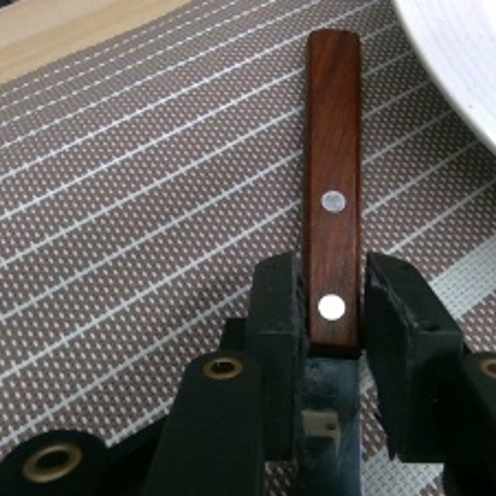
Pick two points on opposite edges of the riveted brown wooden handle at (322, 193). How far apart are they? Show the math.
Physical span ≈ 1.2 cm
Edges: (303, 193), (358, 193)
Apparent span = 358 - 303 = 55 px
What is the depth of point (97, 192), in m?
0.13
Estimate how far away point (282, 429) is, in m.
0.07
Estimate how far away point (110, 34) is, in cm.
17.6
